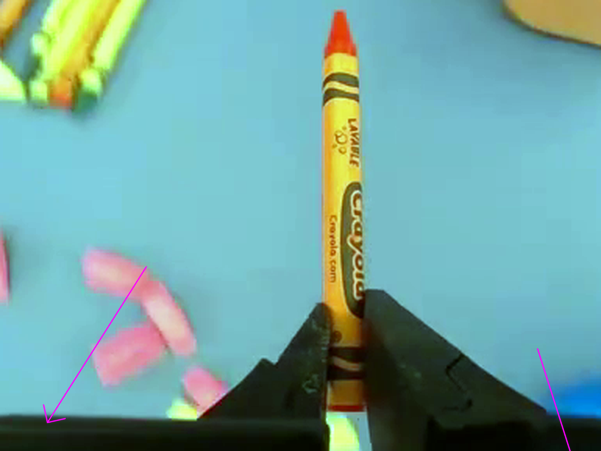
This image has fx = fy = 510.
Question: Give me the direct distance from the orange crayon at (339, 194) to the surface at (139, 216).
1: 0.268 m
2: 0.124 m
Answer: 2: 0.124 m

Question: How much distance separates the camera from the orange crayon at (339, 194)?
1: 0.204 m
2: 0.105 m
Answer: 2: 0.105 m

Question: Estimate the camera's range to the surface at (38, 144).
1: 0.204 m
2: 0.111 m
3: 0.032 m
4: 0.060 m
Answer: 1: 0.204 m

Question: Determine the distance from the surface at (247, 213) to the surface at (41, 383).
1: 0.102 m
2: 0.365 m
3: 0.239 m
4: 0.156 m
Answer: 1: 0.102 m

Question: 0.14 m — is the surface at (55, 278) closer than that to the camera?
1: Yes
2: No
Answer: 2: No

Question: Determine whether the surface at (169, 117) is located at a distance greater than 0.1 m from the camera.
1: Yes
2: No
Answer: 1: Yes

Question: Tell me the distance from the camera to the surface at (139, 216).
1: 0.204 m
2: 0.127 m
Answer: 1: 0.204 m

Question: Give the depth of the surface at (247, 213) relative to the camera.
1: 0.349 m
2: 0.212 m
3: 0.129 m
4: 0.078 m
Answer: 2: 0.212 m

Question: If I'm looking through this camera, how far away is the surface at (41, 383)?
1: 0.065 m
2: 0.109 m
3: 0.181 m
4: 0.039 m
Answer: 3: 0.181 m

